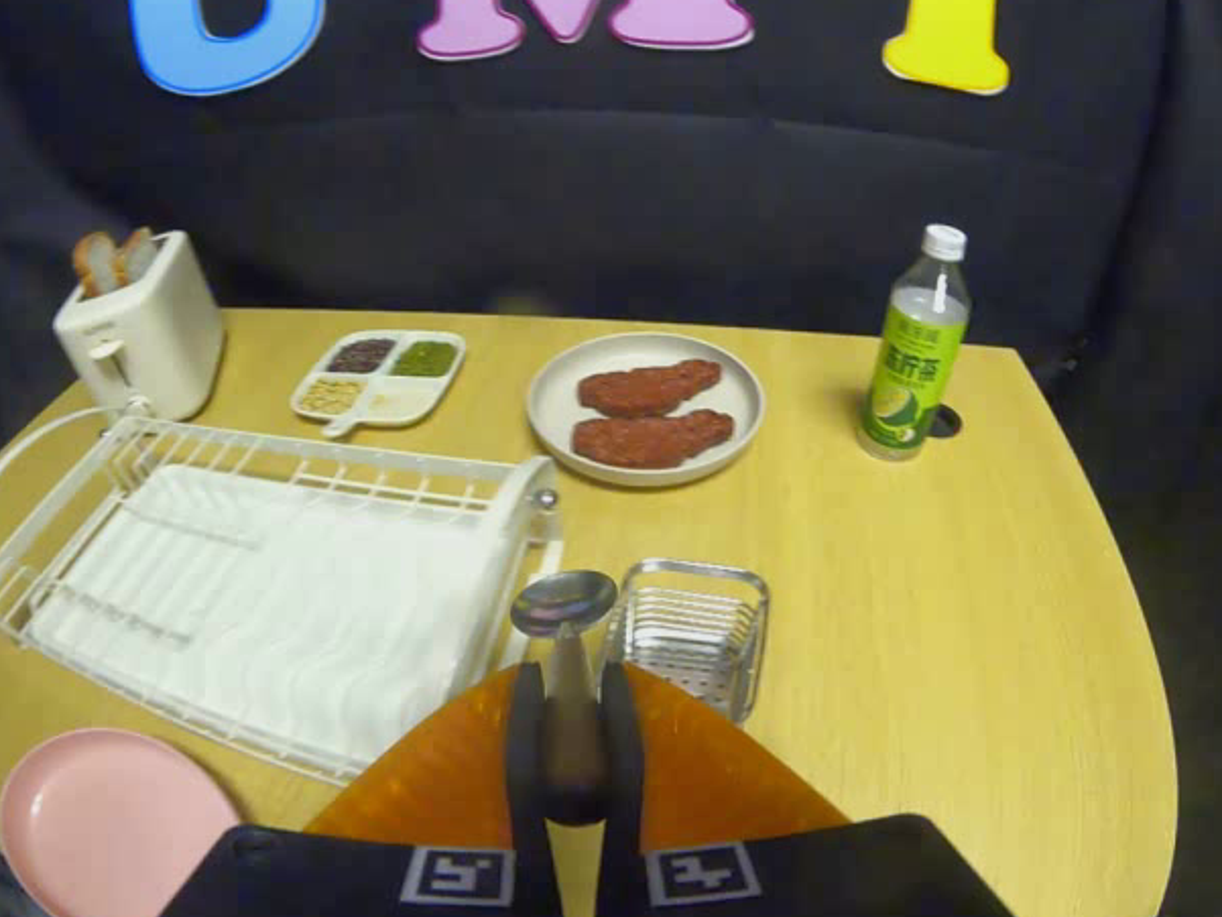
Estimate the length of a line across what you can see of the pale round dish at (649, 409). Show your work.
True span ≈ 20.1 cm
Edges: (529, 409), (763, 409)
Apparent span = 763 - 529 = 234 px
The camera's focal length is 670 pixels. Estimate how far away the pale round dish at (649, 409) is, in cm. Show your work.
Distance = focal length × true span / apparent span = 670 × 20.1 / 234 = 57.6 cm
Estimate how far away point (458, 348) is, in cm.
66.9
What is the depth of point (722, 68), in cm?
59.4
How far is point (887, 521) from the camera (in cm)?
45.2
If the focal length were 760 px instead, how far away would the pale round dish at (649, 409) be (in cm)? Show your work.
Distance = focal length × true span / apparent span = 760 × 20.1 / 234 = 65.3 cm
